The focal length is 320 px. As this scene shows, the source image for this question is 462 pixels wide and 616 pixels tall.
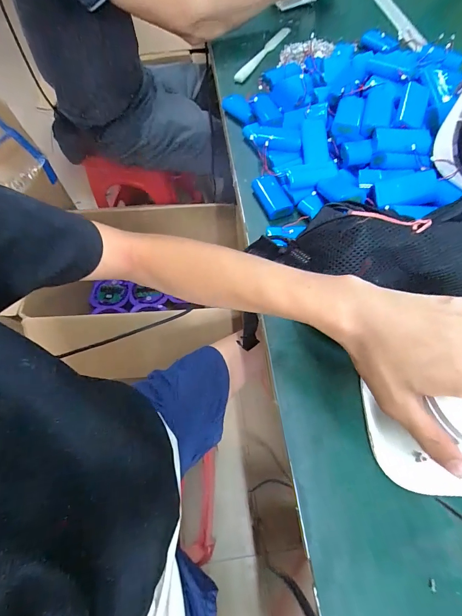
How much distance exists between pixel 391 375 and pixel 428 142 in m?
0.341

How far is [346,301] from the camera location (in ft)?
0.786

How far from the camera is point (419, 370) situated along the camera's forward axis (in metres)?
0.218

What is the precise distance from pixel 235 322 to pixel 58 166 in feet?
2.624

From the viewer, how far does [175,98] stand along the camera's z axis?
0.975 meters

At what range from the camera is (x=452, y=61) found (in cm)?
46.5

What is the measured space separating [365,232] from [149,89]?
0.864 metres

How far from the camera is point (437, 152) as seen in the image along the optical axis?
0.395 m

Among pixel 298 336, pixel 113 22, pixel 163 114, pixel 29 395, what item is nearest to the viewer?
pixel 29 395

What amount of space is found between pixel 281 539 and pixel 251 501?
4.61 inches

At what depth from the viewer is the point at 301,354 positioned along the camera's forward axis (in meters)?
0.366

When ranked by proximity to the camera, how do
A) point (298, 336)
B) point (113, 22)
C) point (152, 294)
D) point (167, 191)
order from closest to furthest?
point (298, 336) < point (113, 22) < point (167, 191) < point (152, 294)

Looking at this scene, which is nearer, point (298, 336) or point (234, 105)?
point (298, 336)

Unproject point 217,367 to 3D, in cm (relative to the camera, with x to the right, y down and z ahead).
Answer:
(-2.6, 11.5, 62.3)

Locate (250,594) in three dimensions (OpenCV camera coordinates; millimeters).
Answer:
(49, 710, 775)

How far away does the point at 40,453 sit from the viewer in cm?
27.8

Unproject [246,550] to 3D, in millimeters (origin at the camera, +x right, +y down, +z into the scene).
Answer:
(43, 648, 840)

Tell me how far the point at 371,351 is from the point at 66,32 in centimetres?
97.2

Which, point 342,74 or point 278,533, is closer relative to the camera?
point 342,74

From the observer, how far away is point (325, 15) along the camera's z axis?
0.790 m

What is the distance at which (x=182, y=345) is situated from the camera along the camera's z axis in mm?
784

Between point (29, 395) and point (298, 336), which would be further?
point (298, 336)

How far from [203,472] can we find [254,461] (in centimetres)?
16.9
